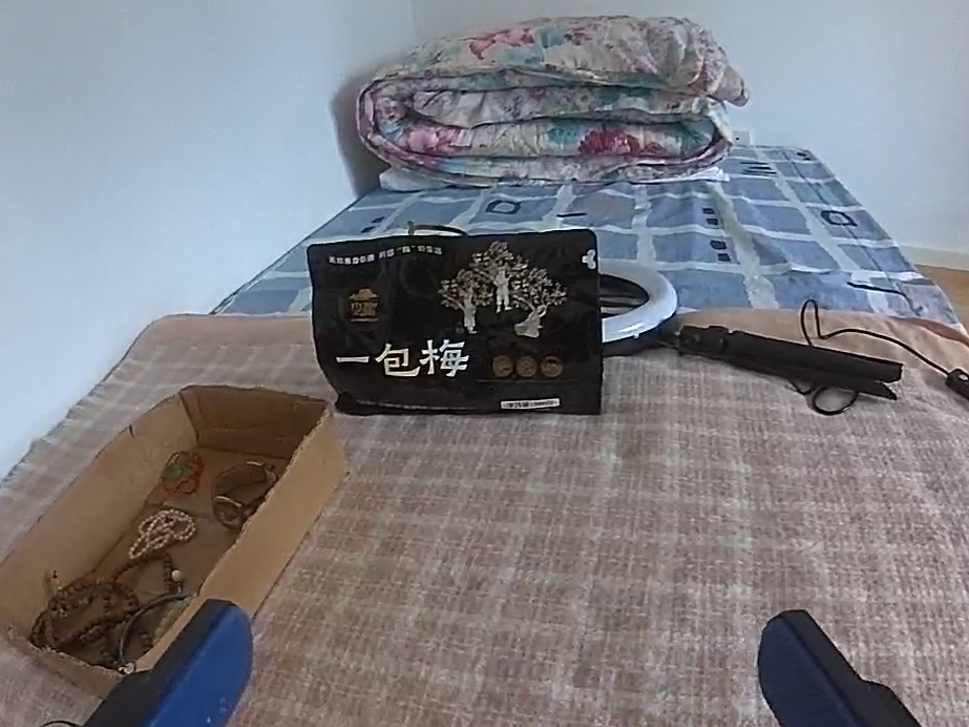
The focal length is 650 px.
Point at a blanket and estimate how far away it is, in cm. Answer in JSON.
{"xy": [548, 96], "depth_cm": 110.7}
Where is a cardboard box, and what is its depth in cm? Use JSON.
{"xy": [87, 533], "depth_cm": 41.3}
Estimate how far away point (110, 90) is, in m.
0.612
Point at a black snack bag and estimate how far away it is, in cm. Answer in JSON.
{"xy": [490, 319], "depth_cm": 50.3}
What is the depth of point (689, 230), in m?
0.923
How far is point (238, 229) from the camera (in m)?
0.920
